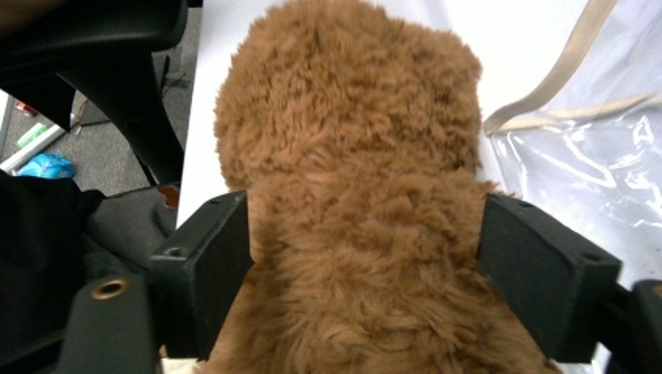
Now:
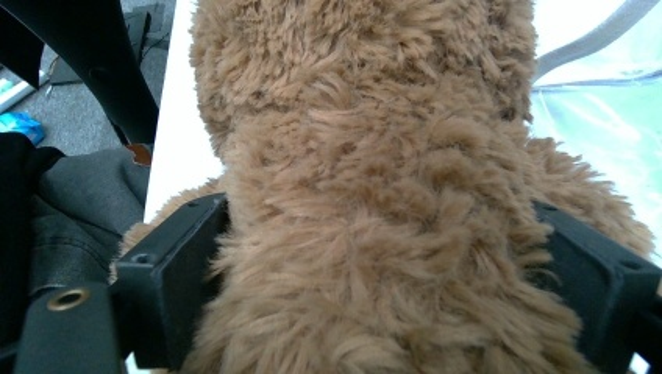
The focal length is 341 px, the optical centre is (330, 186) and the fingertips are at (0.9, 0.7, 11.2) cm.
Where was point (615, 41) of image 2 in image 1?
[554, 97]
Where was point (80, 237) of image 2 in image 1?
[122, 272]
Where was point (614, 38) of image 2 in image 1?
[551, 96]
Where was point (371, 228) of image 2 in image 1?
[348, 255]
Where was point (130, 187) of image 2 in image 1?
[161, 229]
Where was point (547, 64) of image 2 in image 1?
[503, 117]
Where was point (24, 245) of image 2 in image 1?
[77, 278]
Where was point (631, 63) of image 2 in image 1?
[568, 111]
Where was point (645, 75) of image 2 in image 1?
[580, 123]
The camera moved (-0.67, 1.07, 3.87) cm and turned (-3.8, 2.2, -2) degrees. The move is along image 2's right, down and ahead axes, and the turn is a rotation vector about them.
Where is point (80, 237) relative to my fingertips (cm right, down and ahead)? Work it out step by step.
In image 1: (122, 272)
Lens distortion: small
Corrected for the turn = (122, 272) rotated by (3.8, -2.2, 2) degrees = (104, 243)
Disparity in x = 104 - 80 = 24 px
Pixels from centre = 104 - 330 = -226 px
Depth = (focal length * move right - pixels from centre * move ahead) / disparity = (341 * (-0.67) - (-226) * 3.87) / 24 = (-228.47 - (-874.62)) / 24 = 646.15 / 24 = 26.9 cm
Right of the camera ≈ -20.0 cm
Down from the camera ≈ 4.1 cm
Offset = (right, down, depth) - fingertips = (-20.0, 4.1, 26.9) - (0.9, 0.7, 11.2) = (-20.9, 3.4, 15.7) cm
Between the fingers? no
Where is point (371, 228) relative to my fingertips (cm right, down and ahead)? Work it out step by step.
In image 1: (348, 255)
Lens distortion: small
Corrected for the turn = (348, 255) rotated by (3.8, -2.2, 2) degrees = (333, 232)
Disparity in x = 333 - 371 = -38 px
Pixels from centre = 333 - 330 = 3 px
Depth = (focal length * move right - pixels from centre * move ahead) / disparity = (341 * (-0.67) - 3 * 3.87) / (-38) = (-228.47 - 11.61) / (-38) = -240.08 / (-38) = 6.3 cm
Right of the camera = (x - centre x) * depth / focal length = (371 - 330) * 6.3 / 341 = 0.8 cm
Down from the camera = (y - centre y) * depth / focal length = (228 - 186) * 6.3 / 341 = 0.8 cm
Offset = (right, down, depth) - fingertips = (0.8, 0.8, 6.3) - (0.9, 0.7, 11.2) = (-0.1, 0.1, -4.9) cm
Between the fingers? maybe
